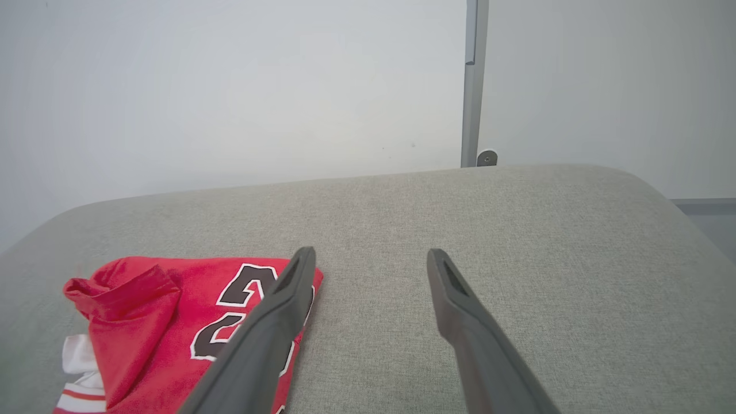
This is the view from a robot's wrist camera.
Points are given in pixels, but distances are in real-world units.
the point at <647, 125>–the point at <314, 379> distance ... 83 centimetres
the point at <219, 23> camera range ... 51 centimetres
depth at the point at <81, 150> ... 72 centimetres
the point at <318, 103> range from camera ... 59 centimetres
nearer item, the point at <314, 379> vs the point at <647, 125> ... the point at <314, 379>
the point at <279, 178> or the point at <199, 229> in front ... the point at <199, 229>
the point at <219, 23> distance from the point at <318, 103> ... 23 centimetres
